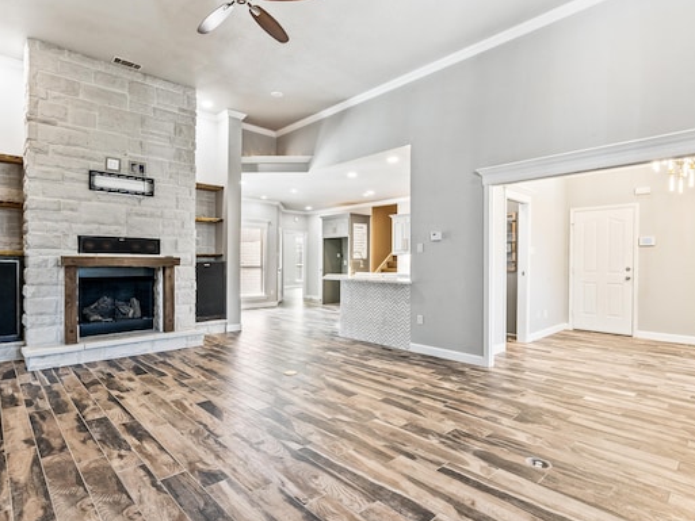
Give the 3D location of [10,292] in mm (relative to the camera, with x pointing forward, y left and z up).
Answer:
(4251, 3842, -370)

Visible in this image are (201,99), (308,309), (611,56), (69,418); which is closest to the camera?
(69,418)

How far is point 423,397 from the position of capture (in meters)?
3.42

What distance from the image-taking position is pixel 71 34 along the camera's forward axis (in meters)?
4.17

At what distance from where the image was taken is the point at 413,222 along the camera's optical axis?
5188 millimetres

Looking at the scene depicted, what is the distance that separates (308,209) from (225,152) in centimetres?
555

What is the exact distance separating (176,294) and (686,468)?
527 cm

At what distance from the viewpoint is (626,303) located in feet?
21.5

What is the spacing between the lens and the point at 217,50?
4571 millimetres

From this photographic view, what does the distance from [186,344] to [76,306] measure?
54.8 inches

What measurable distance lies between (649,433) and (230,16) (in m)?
5.04

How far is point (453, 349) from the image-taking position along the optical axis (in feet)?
15.6

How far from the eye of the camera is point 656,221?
20.9 feet

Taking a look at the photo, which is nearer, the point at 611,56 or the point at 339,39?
the point at 611,56

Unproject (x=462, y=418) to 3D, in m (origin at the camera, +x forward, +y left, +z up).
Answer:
(2.97, -0.85, -1.18)

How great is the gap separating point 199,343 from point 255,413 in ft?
8.83

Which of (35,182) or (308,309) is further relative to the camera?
(308,309)

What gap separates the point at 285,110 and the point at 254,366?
13.8ft

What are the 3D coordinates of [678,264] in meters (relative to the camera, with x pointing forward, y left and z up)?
(6.16, -4.91, -0.06)

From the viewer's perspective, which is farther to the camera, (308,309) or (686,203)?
(308,309)

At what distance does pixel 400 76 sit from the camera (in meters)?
5.21

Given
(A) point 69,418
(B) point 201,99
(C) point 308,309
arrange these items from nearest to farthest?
(A) point 69,418 < (B) point 201,99 < (C) point 308,309

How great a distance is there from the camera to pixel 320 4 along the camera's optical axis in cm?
376
